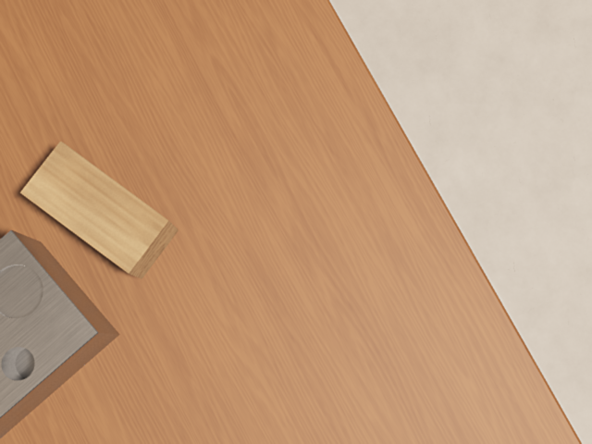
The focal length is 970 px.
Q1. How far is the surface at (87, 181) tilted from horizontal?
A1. Around 0 deg

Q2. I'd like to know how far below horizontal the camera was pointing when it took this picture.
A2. Around 83 deg

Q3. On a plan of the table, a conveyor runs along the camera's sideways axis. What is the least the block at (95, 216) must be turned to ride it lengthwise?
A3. Around 36 deg

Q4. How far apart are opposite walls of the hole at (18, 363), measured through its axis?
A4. Around 21mm

